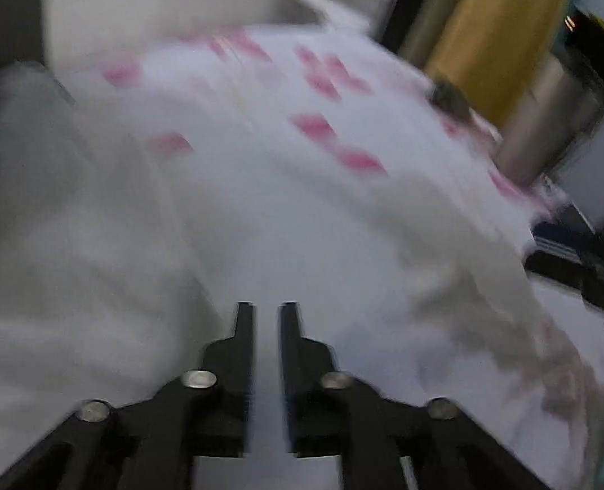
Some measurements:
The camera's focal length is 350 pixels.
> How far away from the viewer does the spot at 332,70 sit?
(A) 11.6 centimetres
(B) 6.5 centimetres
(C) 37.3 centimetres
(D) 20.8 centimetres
C
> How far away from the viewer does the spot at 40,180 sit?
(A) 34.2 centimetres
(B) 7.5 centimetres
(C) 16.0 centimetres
C
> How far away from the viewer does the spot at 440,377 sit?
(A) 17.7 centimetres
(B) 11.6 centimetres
A
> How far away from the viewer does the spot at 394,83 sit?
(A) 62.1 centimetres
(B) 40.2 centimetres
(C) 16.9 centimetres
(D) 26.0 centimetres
B
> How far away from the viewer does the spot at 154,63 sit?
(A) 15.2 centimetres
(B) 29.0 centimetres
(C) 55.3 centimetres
B
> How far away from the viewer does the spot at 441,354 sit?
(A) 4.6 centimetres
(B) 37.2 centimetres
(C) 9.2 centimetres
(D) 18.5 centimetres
D
